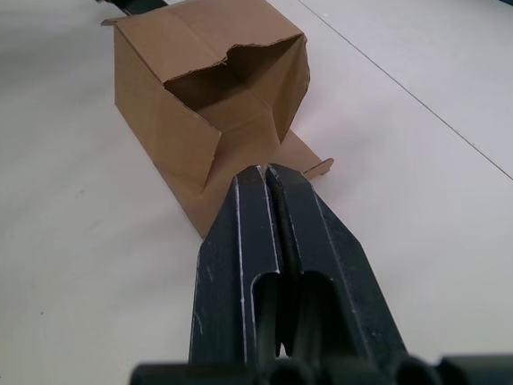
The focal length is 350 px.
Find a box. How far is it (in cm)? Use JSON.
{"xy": [235, 80], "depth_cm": 29.5}
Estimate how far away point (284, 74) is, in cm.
25.6
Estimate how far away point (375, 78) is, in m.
0.33
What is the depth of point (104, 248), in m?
0.20
